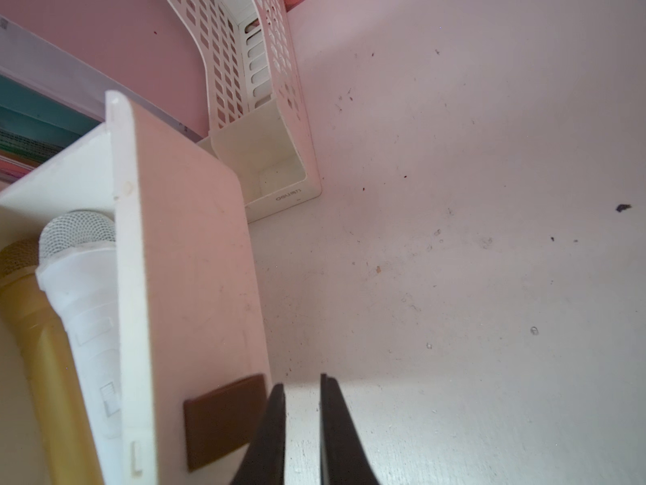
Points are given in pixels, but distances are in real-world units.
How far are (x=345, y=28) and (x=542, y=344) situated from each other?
1.278 ft

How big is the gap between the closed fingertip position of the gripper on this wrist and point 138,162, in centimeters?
10.2

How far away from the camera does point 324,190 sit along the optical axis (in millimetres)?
321

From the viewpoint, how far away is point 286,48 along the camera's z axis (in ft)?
1.108

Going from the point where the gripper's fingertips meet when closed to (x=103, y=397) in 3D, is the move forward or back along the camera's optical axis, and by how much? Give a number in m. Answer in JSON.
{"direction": "forward", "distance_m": 0.031}

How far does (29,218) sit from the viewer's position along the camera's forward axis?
0.152m

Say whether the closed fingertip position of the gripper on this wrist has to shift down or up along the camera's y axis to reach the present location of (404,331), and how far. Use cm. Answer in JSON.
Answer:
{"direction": "down", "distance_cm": 2.7}

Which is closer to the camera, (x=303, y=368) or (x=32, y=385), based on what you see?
(x=32, y=385)

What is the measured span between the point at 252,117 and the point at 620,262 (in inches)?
12.74

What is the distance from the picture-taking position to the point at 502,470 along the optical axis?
0.217 m

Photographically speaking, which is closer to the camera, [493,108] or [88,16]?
[88,16]

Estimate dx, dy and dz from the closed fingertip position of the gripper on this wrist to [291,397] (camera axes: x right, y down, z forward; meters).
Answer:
(-0.028, 0.103, 0.193)

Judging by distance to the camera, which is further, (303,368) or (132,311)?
(303,368)

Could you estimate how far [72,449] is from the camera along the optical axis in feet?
0.440

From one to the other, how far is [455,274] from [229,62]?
1.191 ft

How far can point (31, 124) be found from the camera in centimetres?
23.8

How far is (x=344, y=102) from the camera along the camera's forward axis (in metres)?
0.335

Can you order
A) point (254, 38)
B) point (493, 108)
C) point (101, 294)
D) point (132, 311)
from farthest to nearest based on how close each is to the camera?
point (254, 38)
point (493, 108)
point (101, 294)
point (132, 311)

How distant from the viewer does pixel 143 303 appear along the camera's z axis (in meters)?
0.087

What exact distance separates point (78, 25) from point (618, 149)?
435 mm

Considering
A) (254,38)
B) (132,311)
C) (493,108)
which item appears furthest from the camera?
(254,38)

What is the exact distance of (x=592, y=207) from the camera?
0.229 meters

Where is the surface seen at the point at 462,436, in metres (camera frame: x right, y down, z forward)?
(0.112, 0.147, 0.229)

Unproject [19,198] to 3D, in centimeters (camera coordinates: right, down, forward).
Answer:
(-17.2, -2.3, 14.0)

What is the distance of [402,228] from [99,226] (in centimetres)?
25.0

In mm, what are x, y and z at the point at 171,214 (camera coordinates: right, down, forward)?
(-62, -10, 106)

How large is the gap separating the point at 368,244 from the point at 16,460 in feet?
0.943
